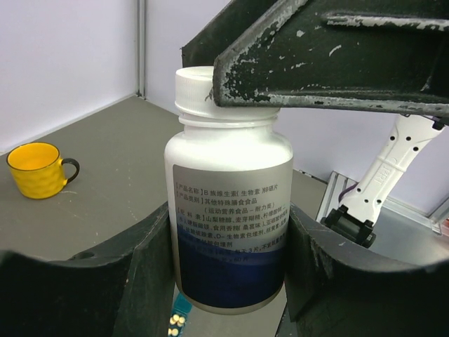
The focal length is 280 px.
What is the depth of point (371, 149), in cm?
74.8
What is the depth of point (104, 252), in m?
0.076
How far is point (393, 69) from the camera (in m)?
0.081
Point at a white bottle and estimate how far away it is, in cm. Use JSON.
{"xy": [231, 190], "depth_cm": 8.9}
